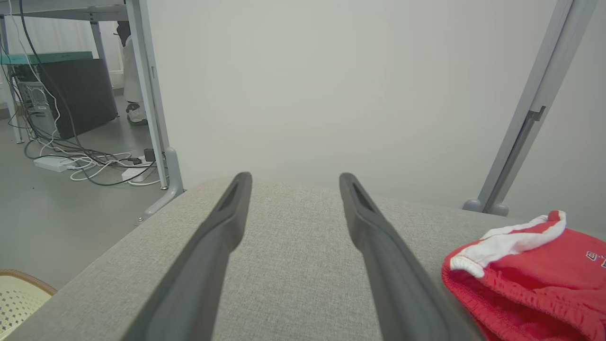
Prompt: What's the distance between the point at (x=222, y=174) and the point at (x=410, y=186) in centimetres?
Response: 61.3

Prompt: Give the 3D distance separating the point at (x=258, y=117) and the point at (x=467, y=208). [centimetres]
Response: 64.7

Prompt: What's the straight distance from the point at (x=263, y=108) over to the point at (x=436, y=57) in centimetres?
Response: 45.2

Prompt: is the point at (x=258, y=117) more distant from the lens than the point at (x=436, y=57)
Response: yes

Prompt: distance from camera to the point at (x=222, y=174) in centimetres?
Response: 82.3

